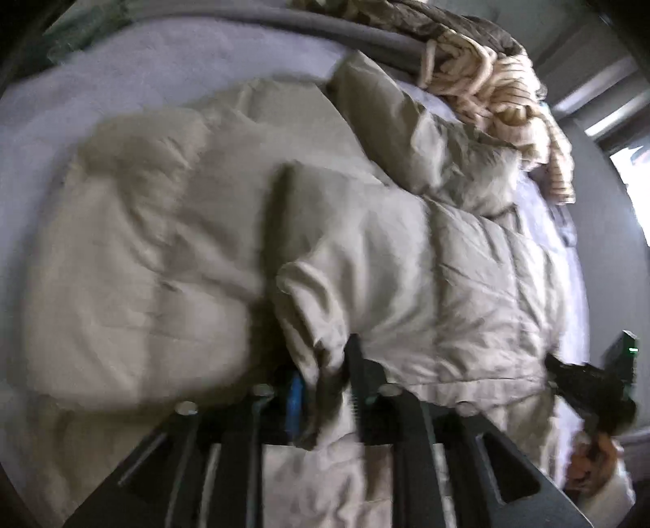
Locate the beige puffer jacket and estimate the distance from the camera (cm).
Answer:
(202, 252), 10.6 cm

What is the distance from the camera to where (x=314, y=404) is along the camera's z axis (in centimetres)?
9.6

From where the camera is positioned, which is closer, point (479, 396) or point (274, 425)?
point (274, 425)

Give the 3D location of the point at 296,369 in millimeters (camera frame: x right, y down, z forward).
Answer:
(-12, 38, 96)

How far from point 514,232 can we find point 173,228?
300mm

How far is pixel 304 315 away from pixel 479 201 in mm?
203

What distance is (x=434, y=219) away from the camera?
0.541 ft

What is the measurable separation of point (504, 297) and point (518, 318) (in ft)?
0.122

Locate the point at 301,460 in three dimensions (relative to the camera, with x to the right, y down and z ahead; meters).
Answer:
(-0.012, 0.091, 0.099)

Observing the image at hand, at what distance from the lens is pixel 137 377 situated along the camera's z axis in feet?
0.269

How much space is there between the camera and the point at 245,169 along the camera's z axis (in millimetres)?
119

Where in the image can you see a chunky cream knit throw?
[499,85]

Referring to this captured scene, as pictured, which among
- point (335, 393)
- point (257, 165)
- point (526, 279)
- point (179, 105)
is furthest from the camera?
point (526, 279)

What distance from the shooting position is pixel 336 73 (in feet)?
0.516

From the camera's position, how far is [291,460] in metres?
0.097

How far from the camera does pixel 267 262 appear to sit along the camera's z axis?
113 mm

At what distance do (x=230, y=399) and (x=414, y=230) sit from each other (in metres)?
0.140

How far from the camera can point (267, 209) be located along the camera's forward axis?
0.117 metres

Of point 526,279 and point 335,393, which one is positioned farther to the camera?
point 526,279
